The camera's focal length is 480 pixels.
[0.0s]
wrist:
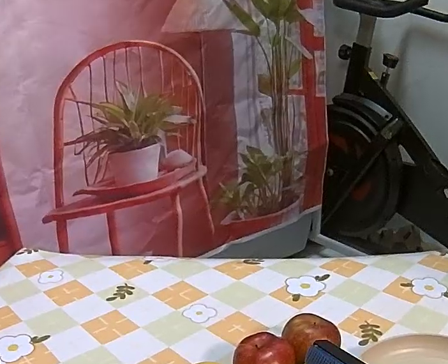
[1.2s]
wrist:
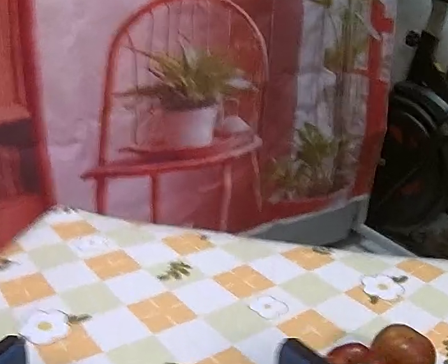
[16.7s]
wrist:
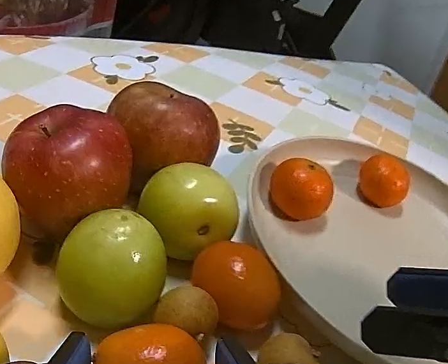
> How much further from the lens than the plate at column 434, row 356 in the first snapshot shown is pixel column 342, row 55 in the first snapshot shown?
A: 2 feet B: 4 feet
B
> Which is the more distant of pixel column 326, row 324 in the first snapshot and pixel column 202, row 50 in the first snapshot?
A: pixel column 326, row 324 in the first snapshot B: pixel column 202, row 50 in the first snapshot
B
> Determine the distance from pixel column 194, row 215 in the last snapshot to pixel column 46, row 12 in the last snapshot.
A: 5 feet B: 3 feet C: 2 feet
B
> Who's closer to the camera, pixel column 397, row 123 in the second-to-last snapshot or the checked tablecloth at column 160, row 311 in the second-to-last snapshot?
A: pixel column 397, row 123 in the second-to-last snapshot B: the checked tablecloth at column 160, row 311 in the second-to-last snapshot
B
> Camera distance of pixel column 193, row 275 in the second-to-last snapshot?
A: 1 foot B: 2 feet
B
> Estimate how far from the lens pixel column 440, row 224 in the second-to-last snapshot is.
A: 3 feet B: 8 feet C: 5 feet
C
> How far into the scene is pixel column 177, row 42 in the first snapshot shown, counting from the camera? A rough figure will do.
4 feet
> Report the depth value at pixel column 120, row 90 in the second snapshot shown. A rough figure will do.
3 feet
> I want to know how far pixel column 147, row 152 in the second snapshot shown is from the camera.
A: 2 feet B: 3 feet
B
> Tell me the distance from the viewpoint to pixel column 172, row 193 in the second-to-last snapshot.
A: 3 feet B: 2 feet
A
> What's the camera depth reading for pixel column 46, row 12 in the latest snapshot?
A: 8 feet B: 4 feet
B
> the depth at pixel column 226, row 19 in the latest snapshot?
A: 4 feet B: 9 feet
A
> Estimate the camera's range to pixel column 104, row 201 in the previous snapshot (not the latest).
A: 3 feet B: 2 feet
A
